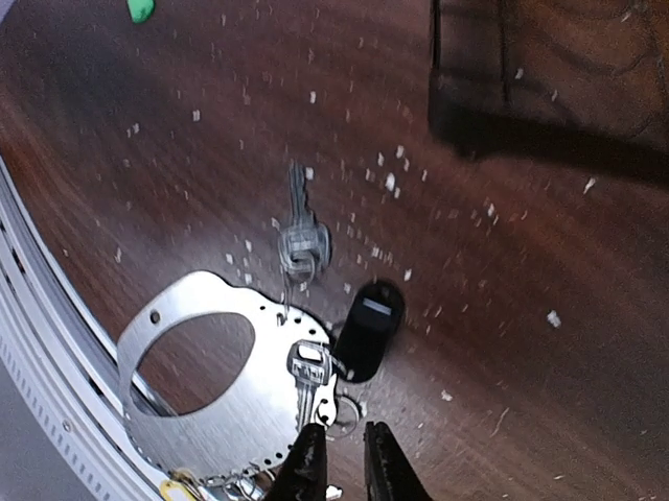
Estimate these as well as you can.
**Question:** Need the left-right offset of the yellow tag wrt the fingertips. Answer in a sentence.
**Answer:** For the fingers to line up with the yellow tag, the hand should shift 0.110 metres left.

**Question:** Robot self-check: advance 0.09 metres in gripper direction; still short of the silver key located at [309, 362]?
**Answer:** No

**Question:** how far in front of the tool tip is the yellow tag, along the approach
Answer in a sentence.
**Answer:** The remaining forward travel before the fingers are even with the yellow tag is 0.038 metres.

**Question:** Measure the sideways offset of the green-tagged key located at [140, 16] from the jaws. Answer in a sentence.
**Answer:** Lining my fingers up with the green-tagged key located at [140, 16] takes a sideways move of 0.155 metres left.

**Question:** How far does the arm still need to advance before the fingertips are even with the green-tagged key located at [140, 16]? Answer in a sentence.
**Answer:** Along the tool axis, the green-tagged key located at [140, 16] sits beyond the tool tip by 0.195 metres.

**Question:** which way to nudge the arm for the silver key located at [309, 362], left or right
Answer in a sentence.
**Answer:** The silver key located at [309, 362] lies to the gripper's left.

